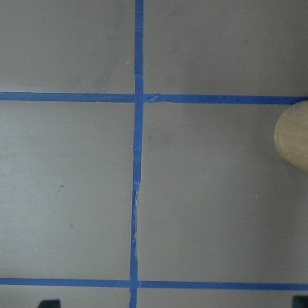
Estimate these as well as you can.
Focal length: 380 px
Is pixel <229, 18> less than 30 cm out from the lens?

No.

Work out how far pixel <240, 25> is from the camera's viewpoint.

44.4 cm.

the depth at pixel <160, 153>?

46.6 cm.

Camera-to-pixel <293, 25> range?

44.4 cm.

Depth estimate for pixel <45, 109>, please.

45.5 cm.

What's the spatial distance between pixel <293, 25> and pixel <160, 153>?

21.6 cm.

What's the depth of pixel <177, 253> in this frame?

48.7 cm.

Say the depth of pixel <29, 90>.

45.1 cm.

